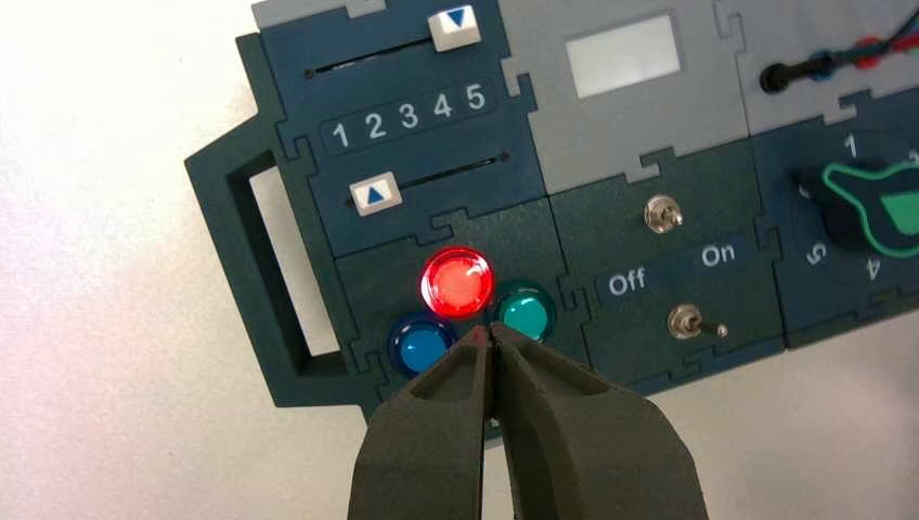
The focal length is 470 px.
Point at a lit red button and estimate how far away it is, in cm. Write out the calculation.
Position in the image: (456, 282)
Endpoints: (418, 280), (494, 287)
Apparent span = sqrt((494 - 418)^2 + (287 - 280)^2) = 76 px
Real span: about 3.4 cm
Depth = focal length * real span / apparent span = 470 * 3.4 / 76 = 21.0 cm
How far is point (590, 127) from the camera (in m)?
0.209
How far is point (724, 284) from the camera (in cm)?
22.5
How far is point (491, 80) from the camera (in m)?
0.201
